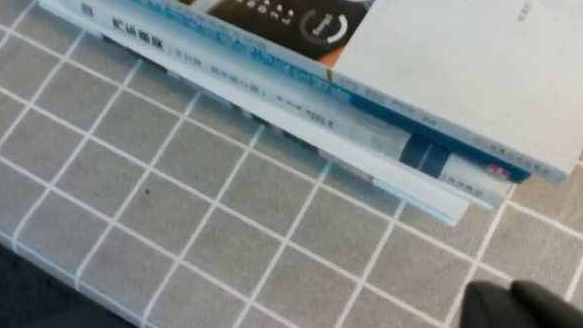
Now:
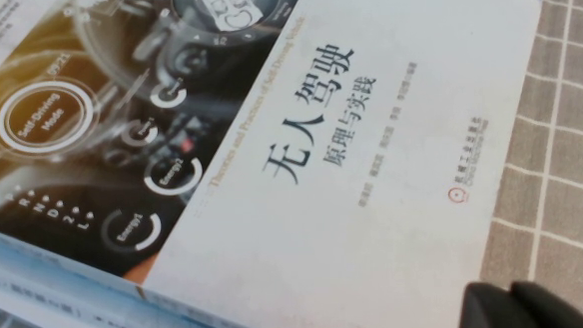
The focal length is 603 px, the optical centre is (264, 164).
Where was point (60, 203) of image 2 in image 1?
[267, 1]
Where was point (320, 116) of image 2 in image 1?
out of view
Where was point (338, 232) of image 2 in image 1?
[496, 41]
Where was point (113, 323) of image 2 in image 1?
[290, 103]
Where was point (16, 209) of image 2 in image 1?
[233, 3]
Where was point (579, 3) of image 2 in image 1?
out of view
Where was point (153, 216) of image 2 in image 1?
[341, 17]
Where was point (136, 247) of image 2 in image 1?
[327, 40]
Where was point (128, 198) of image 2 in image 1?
[320, 1]
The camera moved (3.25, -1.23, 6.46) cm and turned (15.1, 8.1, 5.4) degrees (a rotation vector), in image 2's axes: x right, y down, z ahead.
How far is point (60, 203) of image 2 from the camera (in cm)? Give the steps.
Same point in image 1: (267, 1)
Lens distortion: small
Without the rotation = (267, 1) rotated by (-15.1, -8.1, -5.4) degrees = (175, 167)
Shift in x = 175 − 60 = 115 px
Pixels from centre = 175 − 264 = -89 px
Depth = (focal length × move right − pixels from centre × move ahead) ÷ shift = (603 × 3.25 − (-89) × 6.46) ÷ 115 = (1959.75 − (-574.94)) ÷ 115 = 2534.69 ÷ 115 = 22.0 cm
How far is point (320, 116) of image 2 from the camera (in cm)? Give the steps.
Same point in image 1: out of view, so can't triangulate
Depth ≈ 24.6 cm
